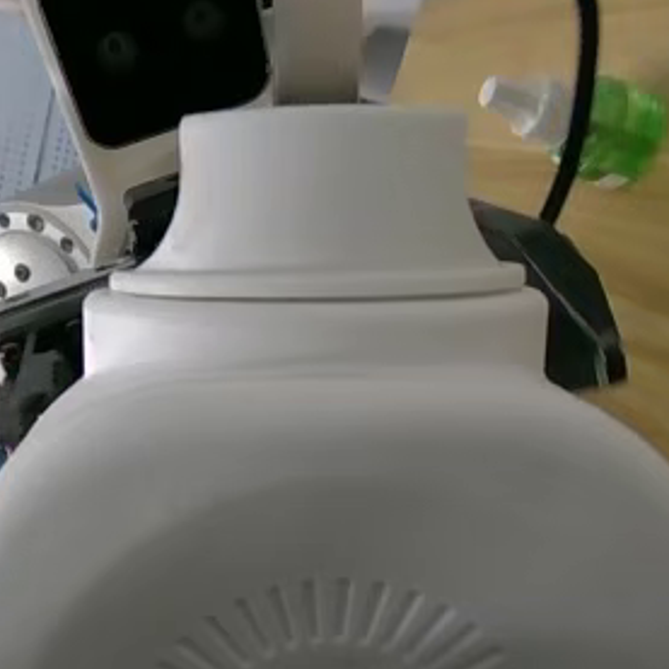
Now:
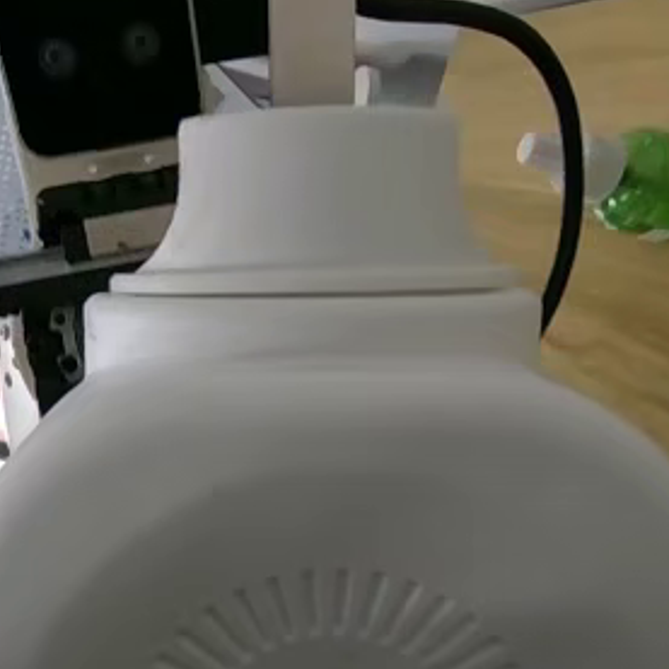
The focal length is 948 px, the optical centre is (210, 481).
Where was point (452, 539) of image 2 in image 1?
moved
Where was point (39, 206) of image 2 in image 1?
moved
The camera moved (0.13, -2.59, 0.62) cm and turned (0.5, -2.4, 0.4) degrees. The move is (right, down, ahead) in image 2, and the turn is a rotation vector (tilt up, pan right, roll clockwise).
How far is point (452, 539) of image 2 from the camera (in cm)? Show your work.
Same point in image 1: it moved, so can't triangulate
Depth by eye ≈ 6.5 cm
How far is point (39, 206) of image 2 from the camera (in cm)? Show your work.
Same point in image 1: it moved, so can't triangulate
Depth by eye ≈ 21.4 cm
